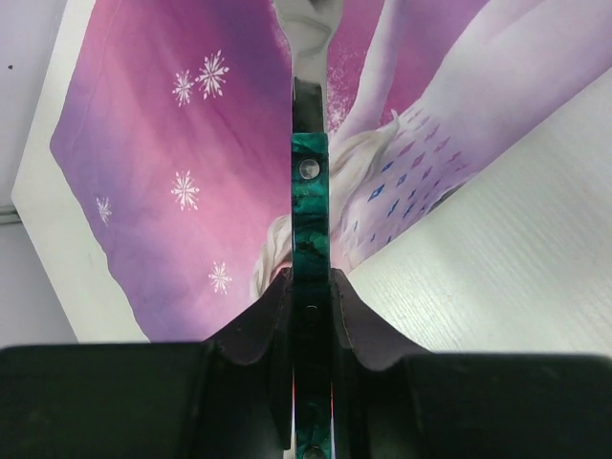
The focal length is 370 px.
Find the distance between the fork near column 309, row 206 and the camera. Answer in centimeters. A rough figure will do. Seen from the camera, the fork near column 309, row 206 lies at a depth of 12 cm.
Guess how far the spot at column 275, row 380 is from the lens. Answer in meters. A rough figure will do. The spot at column 275, row 380 has a depth from the camera of 0.07 m.
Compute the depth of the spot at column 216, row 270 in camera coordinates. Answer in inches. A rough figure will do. From the viewpoint of this photo, the spot at column 216, row 270 is 15 in away.
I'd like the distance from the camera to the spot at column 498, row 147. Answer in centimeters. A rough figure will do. Measured from the camera, the spot at column 498, row 147 is 22 cm away.
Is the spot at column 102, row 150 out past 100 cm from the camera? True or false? false
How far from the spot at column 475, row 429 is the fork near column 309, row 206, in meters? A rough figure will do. Straight-line distance, the fork near column 309, row 206 to the spot at column 475, row 429: 0.09 m.
